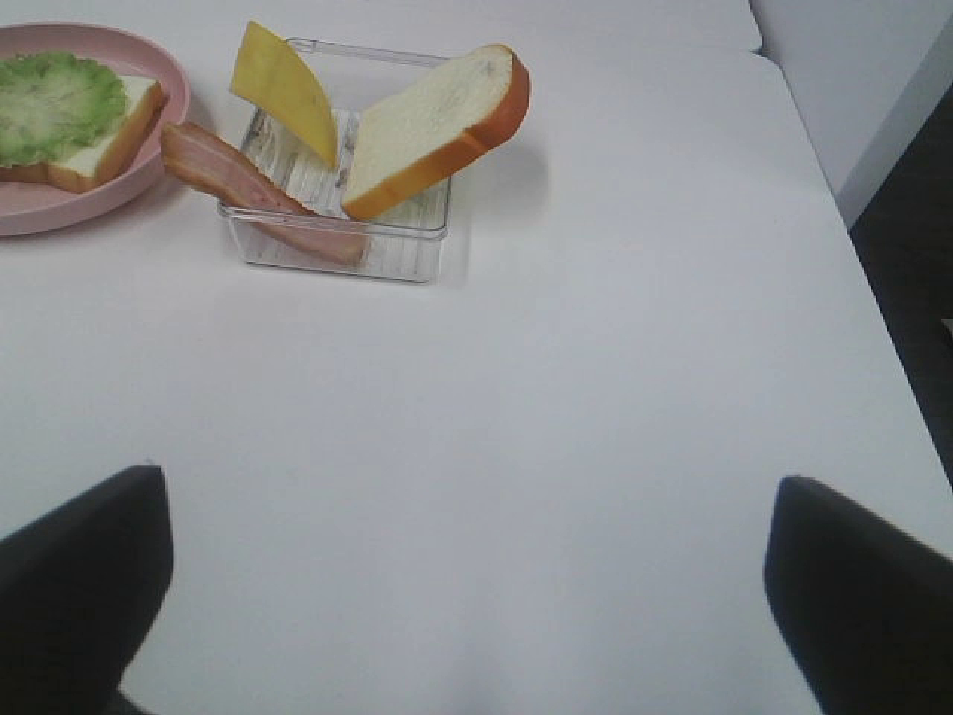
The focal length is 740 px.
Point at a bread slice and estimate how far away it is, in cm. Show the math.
Pixel: (468, 105)
Endpoints: (347, 179), (526, 70)
Size in pixels = √((526 − 347)² + (179 − 70)²) = 210 px
Actual size ≈ 13.1 cm
Depth = focal length × actual size / size in pixels = 740 × 13.1 / 210 = 46.2 cm
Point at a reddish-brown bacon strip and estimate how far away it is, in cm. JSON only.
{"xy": [206, 163], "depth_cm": 41.5}
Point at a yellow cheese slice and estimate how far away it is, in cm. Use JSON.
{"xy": [273, 78], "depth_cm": 49.1}
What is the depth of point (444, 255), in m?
0.477
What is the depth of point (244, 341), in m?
0.421
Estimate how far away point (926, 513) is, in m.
0.385
